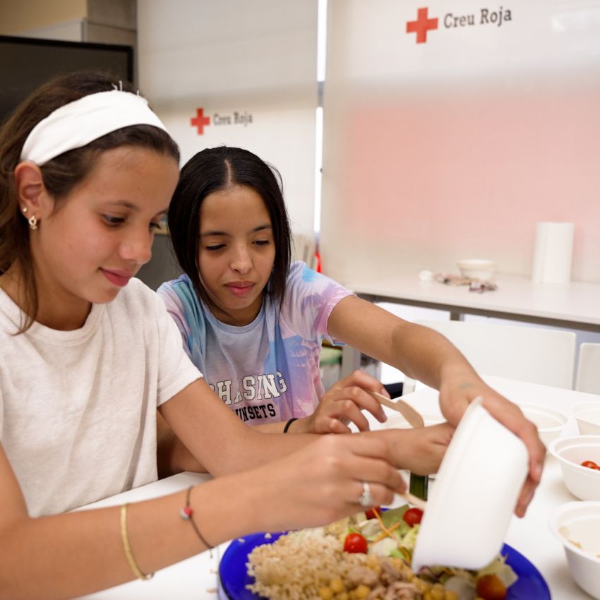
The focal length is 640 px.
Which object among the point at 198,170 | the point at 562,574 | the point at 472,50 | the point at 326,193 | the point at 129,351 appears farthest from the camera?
the point at 326,193

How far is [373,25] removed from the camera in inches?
153

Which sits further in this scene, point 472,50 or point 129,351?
point 472,50

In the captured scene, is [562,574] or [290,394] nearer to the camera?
[562,574]

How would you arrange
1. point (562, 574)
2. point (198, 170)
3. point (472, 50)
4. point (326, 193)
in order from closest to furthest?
point (562, 574)
point (198, 170)
point (472, 50)
point (326, 193)

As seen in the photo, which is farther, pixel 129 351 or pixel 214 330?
pixel 214 330

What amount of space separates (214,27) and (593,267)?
3.21m

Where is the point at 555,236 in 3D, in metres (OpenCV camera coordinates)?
(1.20, -0.30, 3.04)

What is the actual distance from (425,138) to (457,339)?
1997 millimetres

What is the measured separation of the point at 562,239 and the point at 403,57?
4.96 ft

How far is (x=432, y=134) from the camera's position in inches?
146

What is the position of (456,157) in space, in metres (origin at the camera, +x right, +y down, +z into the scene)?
(0.88, -0.80, 3.62)

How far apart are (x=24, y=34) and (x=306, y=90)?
3072mm

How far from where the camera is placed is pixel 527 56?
3291 millimetres

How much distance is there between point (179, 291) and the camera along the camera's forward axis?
153 cm

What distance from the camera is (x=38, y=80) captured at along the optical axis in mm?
4238

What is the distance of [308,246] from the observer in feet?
14.3

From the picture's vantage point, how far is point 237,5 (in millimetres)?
4586

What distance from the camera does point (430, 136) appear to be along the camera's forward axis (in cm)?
373

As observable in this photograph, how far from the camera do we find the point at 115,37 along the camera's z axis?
5.30 m

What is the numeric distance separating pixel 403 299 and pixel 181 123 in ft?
10.0

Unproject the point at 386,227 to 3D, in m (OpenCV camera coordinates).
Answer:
(0.54, -0.45, 4.02)

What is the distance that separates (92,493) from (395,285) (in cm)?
219
